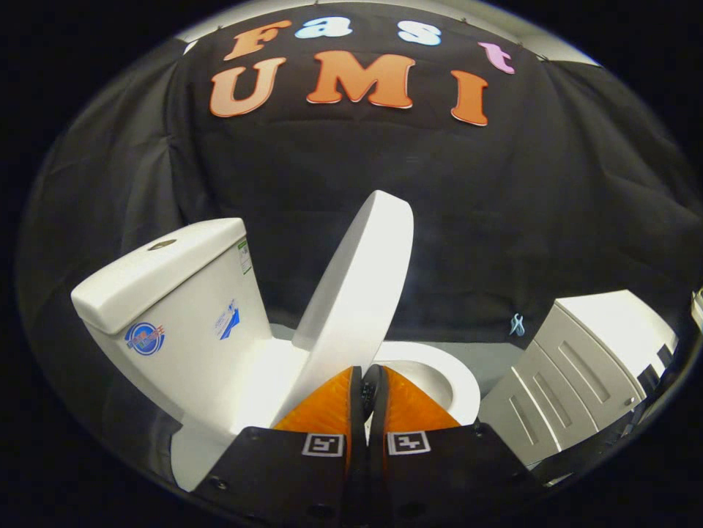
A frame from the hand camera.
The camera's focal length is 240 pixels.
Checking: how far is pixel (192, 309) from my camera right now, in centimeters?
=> approx. 29.6 centimeters
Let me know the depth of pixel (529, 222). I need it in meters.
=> approx. 0.949 meters
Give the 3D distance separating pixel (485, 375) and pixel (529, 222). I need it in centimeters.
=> approx. 99.5 centimeters
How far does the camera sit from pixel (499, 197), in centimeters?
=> approx. 91.7 centimeters
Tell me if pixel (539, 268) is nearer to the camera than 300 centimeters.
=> yes
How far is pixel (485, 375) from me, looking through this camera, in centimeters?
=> approx. 102.4 centimeters
